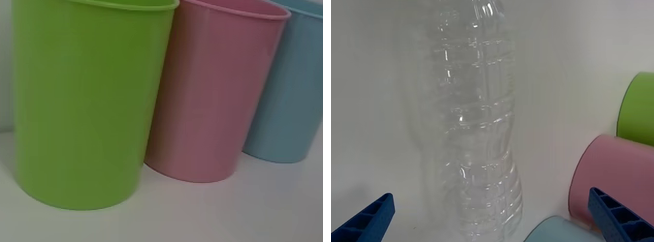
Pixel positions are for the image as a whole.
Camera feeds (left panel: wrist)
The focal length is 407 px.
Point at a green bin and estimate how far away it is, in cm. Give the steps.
Pixel: (84, 82)
Edges: (13, 77), (153, 107)
Span in pixels = √((153 - 13)² + (107 - 77)²) = 143 px
Real span ≈ 13.6 cm
Distance = focal length × real span / span in pixels = 407 × 13.6 / 143 = 38.7 cm
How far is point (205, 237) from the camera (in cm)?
43.8
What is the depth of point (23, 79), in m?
0.365
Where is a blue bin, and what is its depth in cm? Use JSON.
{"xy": [303, 78], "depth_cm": 55.7}
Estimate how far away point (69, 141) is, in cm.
38.2
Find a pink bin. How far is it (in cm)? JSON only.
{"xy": [212, 82], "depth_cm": 45.0}
